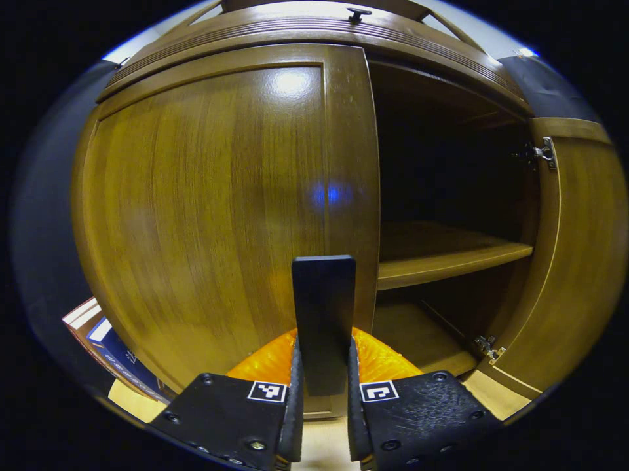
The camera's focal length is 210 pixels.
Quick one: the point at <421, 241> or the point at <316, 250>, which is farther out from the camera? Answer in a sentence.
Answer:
When the point at <316, 250> and the point at <421, 241> are compared by camera distance, the farther is the point at <421, 241>.
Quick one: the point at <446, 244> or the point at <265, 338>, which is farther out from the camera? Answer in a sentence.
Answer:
When the point at <265, 338> and the point at <446, 244> are compared by camera distance, the farther is the point at <446, 244>.
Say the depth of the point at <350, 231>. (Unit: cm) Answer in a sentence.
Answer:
The point at <350, 231> sits 12.6 cm from the camera.
